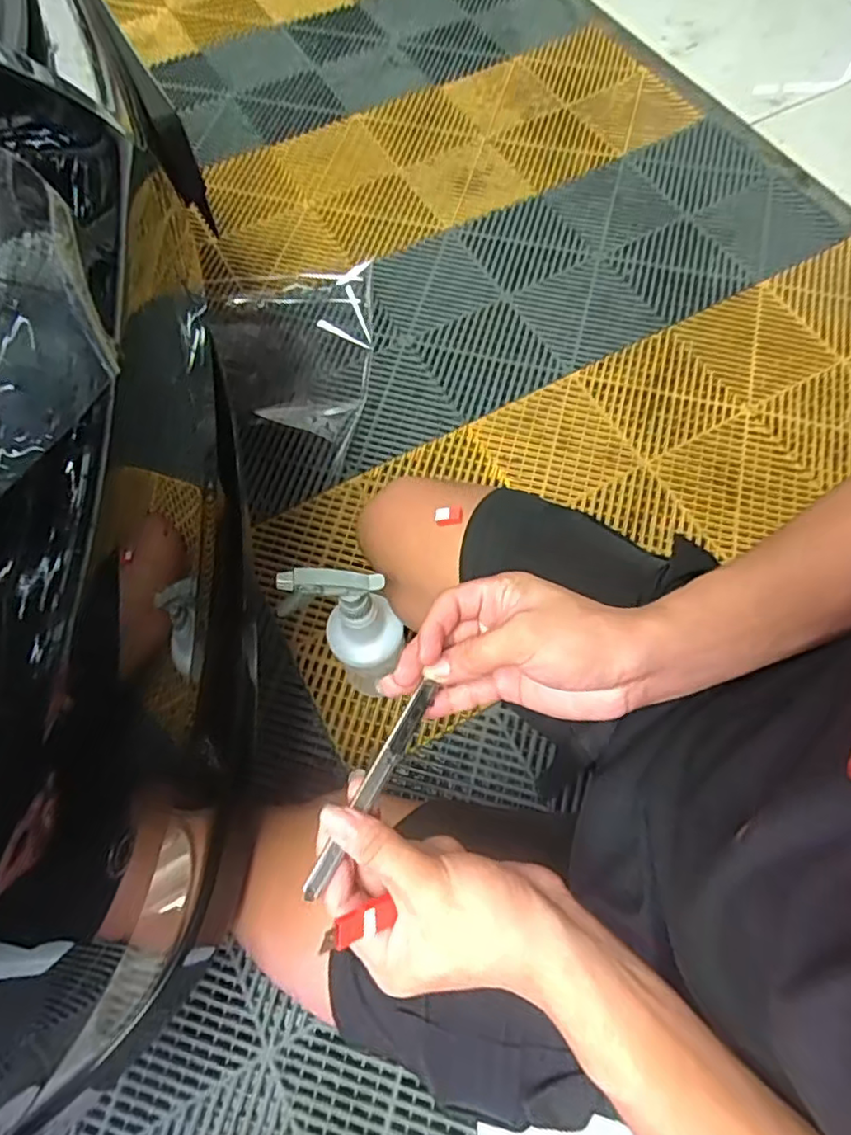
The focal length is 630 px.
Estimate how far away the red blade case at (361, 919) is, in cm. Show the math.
Opposite edges: (334, 934), (396, 907)
Real size across the view ≈ 3.4 cm
Size in the image = √((396 − 334)² + (934 − 907)²) = 68 px
Distance from the camera = focal length × real size ÷ size in the image = 630 × 3.4 ÷ 68 = 31.5 cm
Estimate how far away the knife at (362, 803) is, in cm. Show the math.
Opposite edges: (434, 681), (306, 901)
Real size across the view ≈ 14.2 cm
Size in the image = √((434 − 306)² + (901 − 681)²) = 255 px
Distance from the camera = focal length × real size ÷ size in the image = 630 × 14.2 ÷ 255 = 35.1 cm
